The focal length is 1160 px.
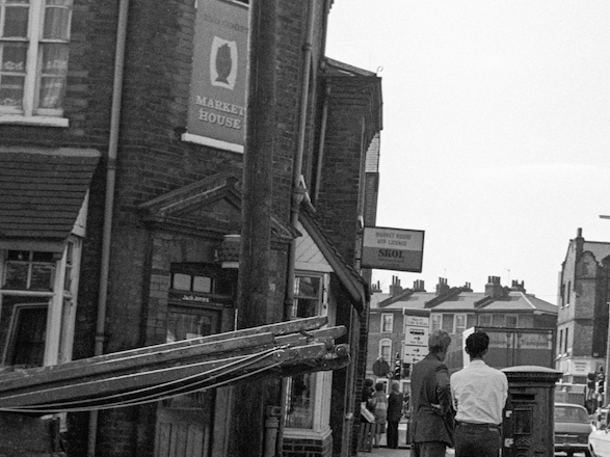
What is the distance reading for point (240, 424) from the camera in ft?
29.8

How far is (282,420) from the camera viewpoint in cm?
1469

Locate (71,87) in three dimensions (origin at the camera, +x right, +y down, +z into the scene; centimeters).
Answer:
(-274, -165, 1404)

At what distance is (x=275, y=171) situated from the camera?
1494cm

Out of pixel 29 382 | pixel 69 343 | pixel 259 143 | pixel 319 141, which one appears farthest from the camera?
pixel 319 141

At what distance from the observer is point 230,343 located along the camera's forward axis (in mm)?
7818

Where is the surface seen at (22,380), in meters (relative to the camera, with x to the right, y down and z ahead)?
(-1.88, 1.02, 7.87)

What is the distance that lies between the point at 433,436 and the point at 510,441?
1076mm

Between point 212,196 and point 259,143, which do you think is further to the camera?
point 212,196

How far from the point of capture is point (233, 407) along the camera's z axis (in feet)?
30.3

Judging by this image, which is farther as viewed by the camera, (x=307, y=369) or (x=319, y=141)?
(x=319, y=141)

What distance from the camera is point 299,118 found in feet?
50.7

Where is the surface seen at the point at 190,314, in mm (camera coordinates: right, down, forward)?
(-1408, 1064, 14455)

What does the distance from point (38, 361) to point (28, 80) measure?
3.37 metres

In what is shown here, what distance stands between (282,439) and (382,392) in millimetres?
23834

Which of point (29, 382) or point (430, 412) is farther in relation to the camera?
point (430, 412)

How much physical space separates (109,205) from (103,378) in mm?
6041

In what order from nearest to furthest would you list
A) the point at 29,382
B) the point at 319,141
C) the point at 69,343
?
the point at 29,382 → the point at 69,343 → the point at 319,141

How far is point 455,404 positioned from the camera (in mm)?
10027

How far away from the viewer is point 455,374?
1003cm

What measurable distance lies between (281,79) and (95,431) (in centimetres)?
503

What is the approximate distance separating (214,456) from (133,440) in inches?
52.9

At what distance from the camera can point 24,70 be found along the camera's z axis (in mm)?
14180
